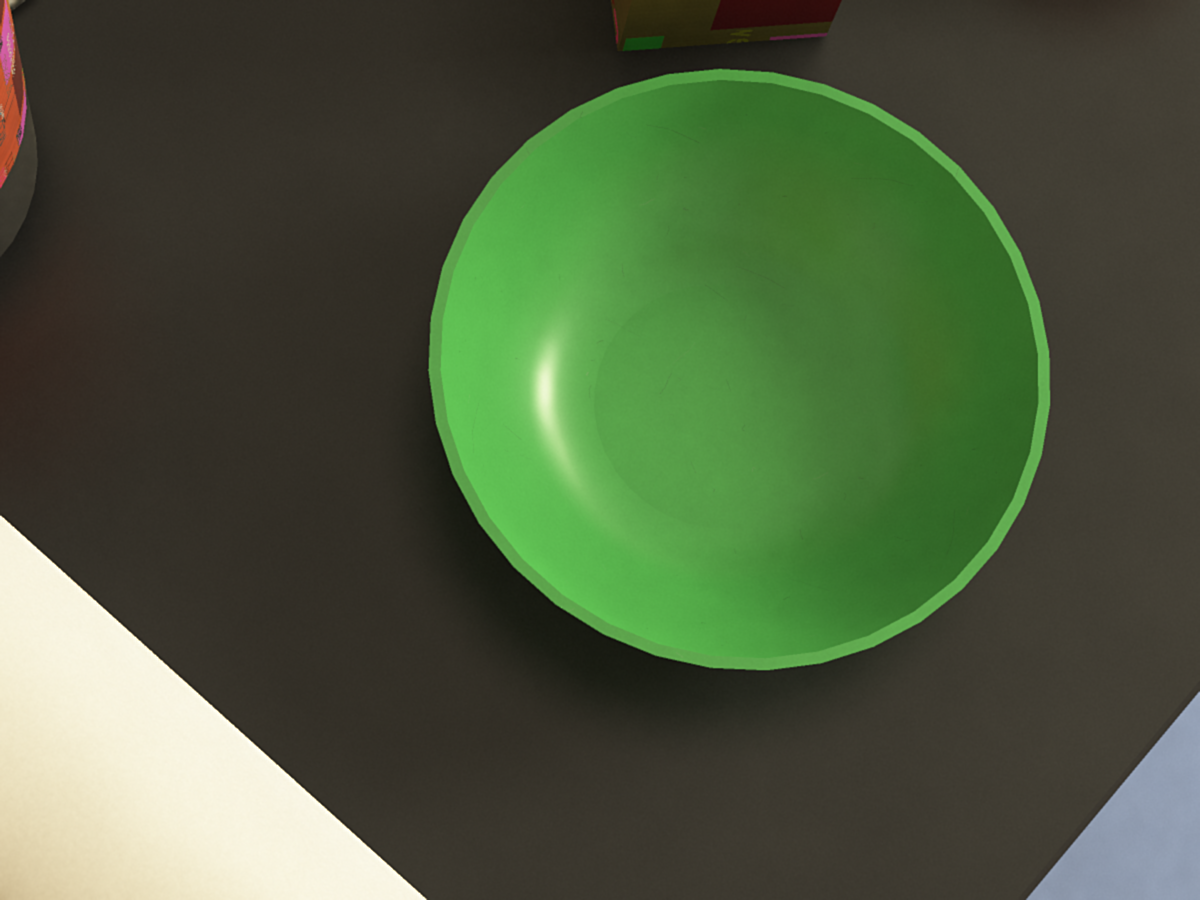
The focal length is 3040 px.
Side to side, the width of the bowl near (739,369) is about 15.9 cm.
